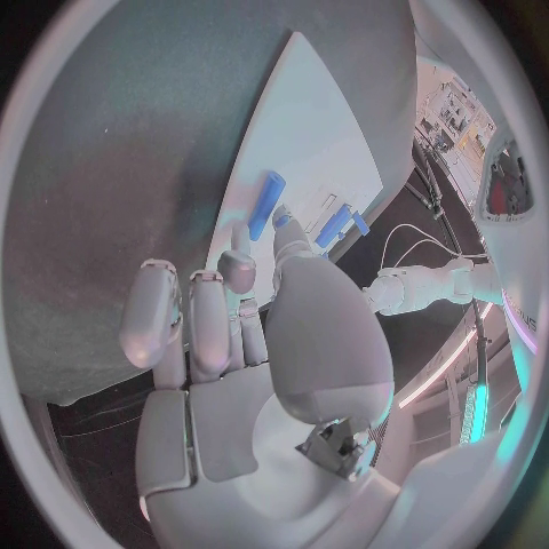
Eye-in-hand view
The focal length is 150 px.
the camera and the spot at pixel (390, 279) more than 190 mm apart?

Yes

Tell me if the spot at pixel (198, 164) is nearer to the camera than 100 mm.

Yes

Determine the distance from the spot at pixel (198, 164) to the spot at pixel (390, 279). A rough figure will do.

467 mm

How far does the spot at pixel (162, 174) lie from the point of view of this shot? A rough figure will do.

65 mm

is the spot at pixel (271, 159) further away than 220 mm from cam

No

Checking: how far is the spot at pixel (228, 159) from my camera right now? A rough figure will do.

84 mm

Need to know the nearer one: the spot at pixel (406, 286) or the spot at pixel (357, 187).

The spot at pixel (357, 187)

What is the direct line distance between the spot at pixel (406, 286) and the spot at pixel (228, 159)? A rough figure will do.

468 mm

